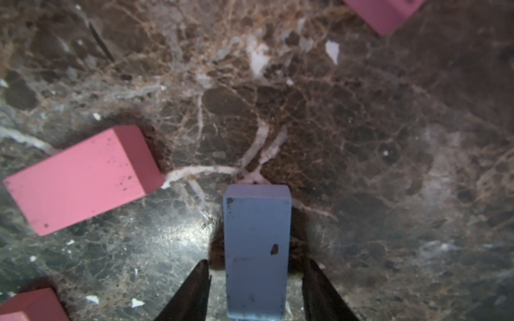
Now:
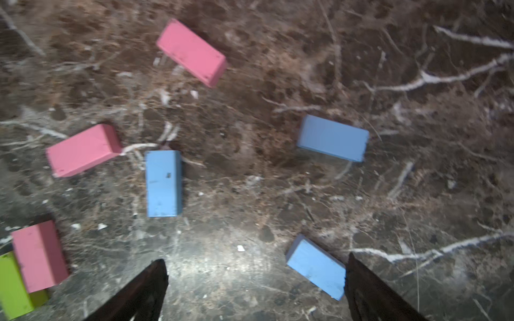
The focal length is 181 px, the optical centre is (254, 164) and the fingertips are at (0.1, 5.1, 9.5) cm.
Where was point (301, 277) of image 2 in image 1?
out of view
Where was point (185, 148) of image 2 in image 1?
[298, 180]
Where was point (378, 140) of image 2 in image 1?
out of view
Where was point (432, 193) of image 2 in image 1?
out of view
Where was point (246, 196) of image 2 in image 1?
[412, 277]
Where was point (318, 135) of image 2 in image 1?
out of view
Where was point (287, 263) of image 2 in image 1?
out of view
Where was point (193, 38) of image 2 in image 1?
out of view
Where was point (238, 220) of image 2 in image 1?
[386, 314]
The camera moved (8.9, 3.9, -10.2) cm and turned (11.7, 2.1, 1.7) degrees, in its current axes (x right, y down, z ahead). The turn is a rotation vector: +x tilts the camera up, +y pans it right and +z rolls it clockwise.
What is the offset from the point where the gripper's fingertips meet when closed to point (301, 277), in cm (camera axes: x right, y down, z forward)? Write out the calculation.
Same point in image 1: out of view, so can't triangulate
Depth ≈ 18.8 cm
Right of the camera ≈ 4.9 cm
Down from the camera ≈ 10.9 cm
From the fingertips = (right, down, depth) − fingertips = (4.9, 10.9, 18.8) − (0.1, 5.1, 9.5) = (4.8, 5.8, 9.3) cm
Between the fingers? no
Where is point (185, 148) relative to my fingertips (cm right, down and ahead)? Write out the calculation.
Same point in image 1: (298, 180)
Lens distortion: small
Corrected for the turn = (298, 180) rotated by (-11.7, -2.1, -1.7) degrees = (294, 217)
Parallax in x = 294 − 185 = 109 px
Pixels from centre = 294 − 254 = 40 px
Depth = (focal length × move right − pixels from centre × move ahead) ÷ parallax = (181 × 8.9 − 40 × (-10.2)) ÷ 109 = (1610.9 − (-408)) ÷ 109 = 2018.9 ÷ 109 = 18.5 cm
Right of the camera = (x − centre x) × depth ÷ focal length = (185 − 254) × 18.5 ÷ 181 = -7.1 cm
Down from the camera = (y − centre y) × depth ÷ focal length = (148 − 164) × 18.5 ÷ 181 = -1.6 cm
From the fingertips = (right, down, depth) − fingertips = (-7.1, -1.6, 18.5) − (0.1, 5.1, 9.5) = (-7.2, -6.7, 9.0) cm
Between the fingers? no
